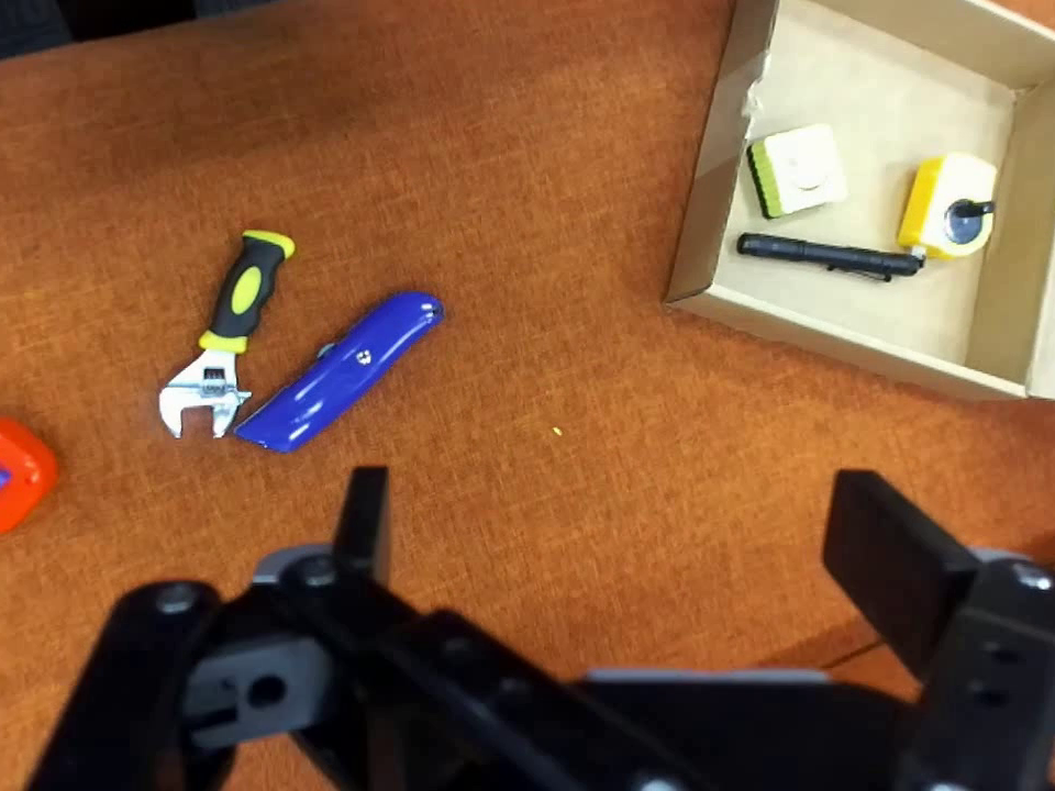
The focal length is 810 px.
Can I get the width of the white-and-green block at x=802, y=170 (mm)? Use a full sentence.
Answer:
To fit around the white-and-green block at x=802, y=170, the fingers should spread 57 millimetres.
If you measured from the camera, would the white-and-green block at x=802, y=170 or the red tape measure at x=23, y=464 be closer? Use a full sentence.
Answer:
The nearer to the camera, of the white-and-green block at x=802, y=170 and the red tape measure at x=23, y=464, is the red tape measure.
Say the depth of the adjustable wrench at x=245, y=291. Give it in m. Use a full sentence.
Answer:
From the viewpoint of this photo, the adjustable wrench at x=245, y=291 is 0.447 metres away.
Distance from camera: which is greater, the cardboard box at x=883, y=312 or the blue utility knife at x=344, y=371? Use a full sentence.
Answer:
Comparing the blue utility knife at x=344, y=371 and the cardboard box at x=883, y=312, the more distant object is the cardboard box.
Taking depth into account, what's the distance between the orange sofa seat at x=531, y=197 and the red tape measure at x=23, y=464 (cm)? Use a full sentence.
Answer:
The red tape measure at x=23, y=464 lies at a distance from the orange sofa seat at x=531, y=197 of about 32.6 centimetres.
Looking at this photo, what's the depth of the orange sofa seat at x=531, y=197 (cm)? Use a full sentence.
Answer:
Relative to the camera, the orange sofa seat at x=531, y=197 sits at a depth of 50.9 centimetres.
